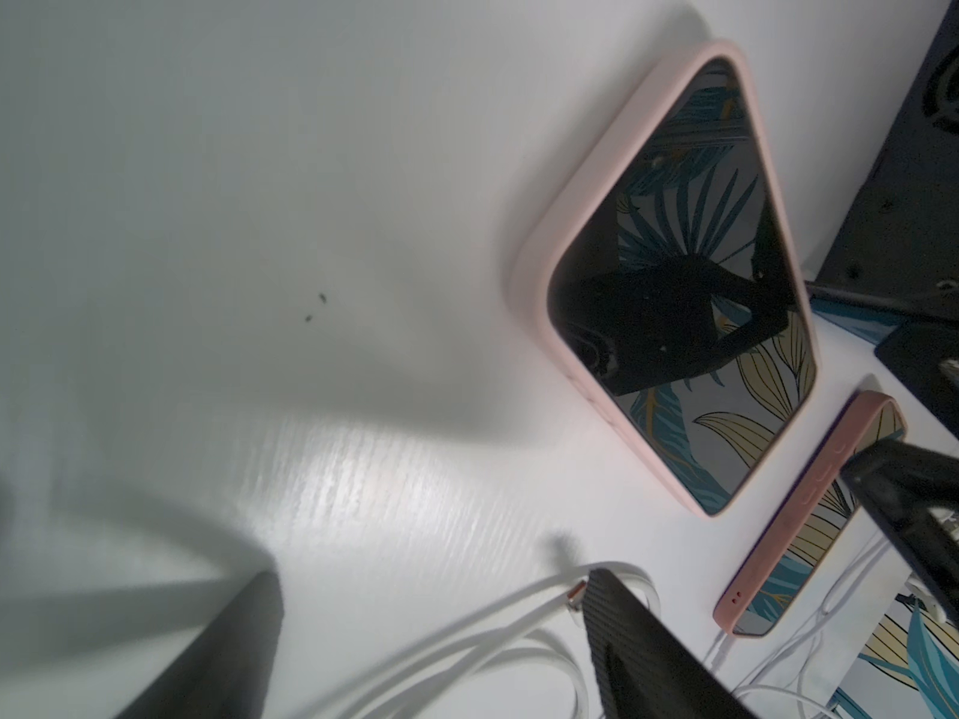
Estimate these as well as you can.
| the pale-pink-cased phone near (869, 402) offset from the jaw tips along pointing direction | 11.9 cm |
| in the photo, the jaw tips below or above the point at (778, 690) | above |
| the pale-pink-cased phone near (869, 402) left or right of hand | right |
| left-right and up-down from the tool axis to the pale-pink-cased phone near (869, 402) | right by 23.4 cm / down by 2.9 cm |
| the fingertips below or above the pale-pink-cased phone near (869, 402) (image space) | below |
